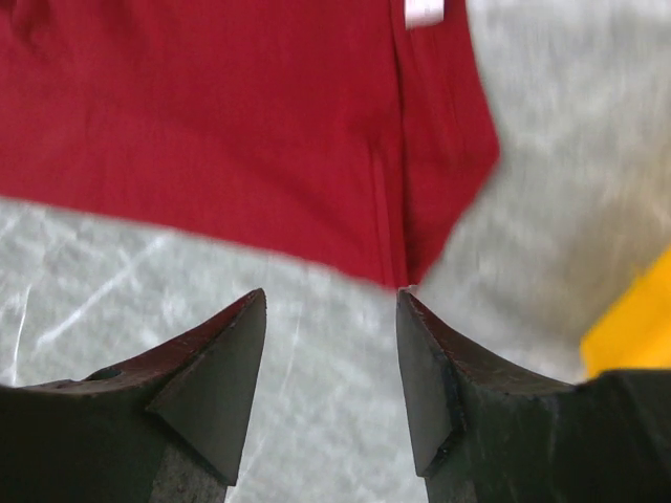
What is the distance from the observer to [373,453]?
26.7cm

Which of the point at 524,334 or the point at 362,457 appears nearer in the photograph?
the point at 524,334

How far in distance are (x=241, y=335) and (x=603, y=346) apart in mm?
171

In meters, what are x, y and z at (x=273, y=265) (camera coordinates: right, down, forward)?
(-0.042, 0.010, 0.247)

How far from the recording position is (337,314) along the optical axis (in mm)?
246

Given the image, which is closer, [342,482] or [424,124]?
[424,124]

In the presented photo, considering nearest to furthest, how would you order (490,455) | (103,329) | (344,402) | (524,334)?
1. (490,455)
2. (524,334)
3. (344,402)
4. (103,329)

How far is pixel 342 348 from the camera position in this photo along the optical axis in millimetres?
251

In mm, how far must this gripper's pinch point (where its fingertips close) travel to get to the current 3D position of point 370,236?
84

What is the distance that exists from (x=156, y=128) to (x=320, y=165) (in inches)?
3.84

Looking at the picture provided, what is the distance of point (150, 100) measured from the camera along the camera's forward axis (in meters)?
0.227

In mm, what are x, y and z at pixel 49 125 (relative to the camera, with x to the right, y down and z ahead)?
(-181, -77, 251)

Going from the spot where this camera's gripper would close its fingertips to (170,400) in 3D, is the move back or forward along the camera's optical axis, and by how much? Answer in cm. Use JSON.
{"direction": "back", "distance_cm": 7.9}

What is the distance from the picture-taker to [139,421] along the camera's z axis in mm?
60

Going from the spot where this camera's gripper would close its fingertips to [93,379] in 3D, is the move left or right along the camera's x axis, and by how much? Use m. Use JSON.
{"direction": "left", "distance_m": 0.039}

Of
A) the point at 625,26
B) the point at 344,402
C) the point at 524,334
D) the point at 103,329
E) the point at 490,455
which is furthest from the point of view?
the point at 103,329

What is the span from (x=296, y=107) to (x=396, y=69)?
53 millimetres

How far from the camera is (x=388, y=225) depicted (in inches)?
8.67

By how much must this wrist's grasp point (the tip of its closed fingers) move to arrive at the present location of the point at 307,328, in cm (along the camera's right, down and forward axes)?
(-1.7, 3.0, 10.4)

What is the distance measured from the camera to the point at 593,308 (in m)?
0.209

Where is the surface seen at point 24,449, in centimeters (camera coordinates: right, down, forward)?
(-3.4, 2.1, 4.4)

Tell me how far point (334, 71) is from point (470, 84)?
0.065 metres

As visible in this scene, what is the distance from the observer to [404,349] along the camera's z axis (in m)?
0.130

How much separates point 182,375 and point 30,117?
0.263m

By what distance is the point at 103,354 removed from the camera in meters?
0.302

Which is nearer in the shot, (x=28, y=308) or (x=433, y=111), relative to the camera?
(x=433, y=111)

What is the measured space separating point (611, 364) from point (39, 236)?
35.0 cm
